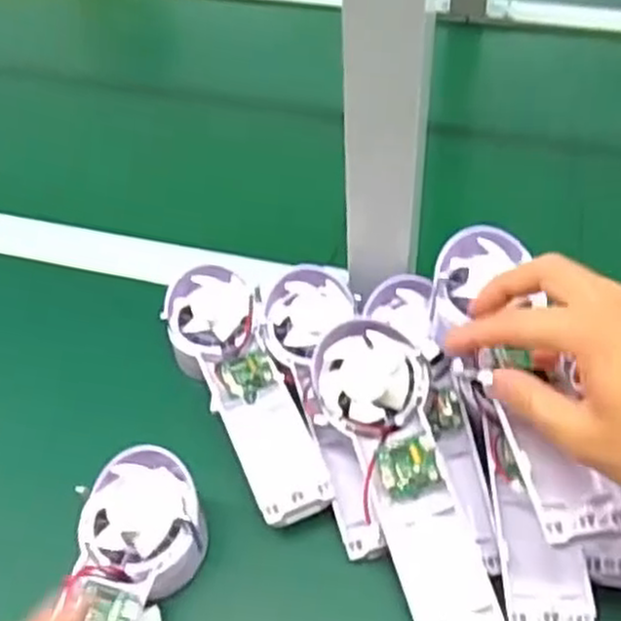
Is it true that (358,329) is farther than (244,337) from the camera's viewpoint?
No

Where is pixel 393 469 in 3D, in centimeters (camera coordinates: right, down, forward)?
(4.5, 8.5, 39.7)

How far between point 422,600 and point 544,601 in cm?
6.0

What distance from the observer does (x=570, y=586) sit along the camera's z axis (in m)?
0.374

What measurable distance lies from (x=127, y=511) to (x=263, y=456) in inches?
3.11

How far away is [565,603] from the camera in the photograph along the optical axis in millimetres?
368

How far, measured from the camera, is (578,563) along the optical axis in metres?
0.375

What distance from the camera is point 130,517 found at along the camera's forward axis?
394mm

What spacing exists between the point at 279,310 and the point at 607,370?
0.223 meters

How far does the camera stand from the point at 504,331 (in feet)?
1.111

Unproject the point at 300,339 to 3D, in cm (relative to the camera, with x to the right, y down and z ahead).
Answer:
(-0.6, 1.8, 46.5)

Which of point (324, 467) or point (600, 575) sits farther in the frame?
point (324, 467)

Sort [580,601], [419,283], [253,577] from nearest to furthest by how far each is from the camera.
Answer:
[580,601] → [253,577] → [419,283]

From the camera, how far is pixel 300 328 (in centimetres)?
46.7

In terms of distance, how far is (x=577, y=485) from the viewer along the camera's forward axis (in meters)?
0.354

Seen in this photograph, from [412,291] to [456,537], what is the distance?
5.88 inches

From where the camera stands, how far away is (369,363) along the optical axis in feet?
1.328

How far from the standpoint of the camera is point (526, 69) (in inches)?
50.78

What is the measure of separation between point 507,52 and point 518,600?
1114mm

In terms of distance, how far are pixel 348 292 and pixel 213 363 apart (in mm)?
97

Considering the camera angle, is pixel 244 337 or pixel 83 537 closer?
pixel 83 537

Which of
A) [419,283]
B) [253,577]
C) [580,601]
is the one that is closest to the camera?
[580,601]

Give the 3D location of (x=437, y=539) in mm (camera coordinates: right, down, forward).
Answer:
(67, 120, 392)
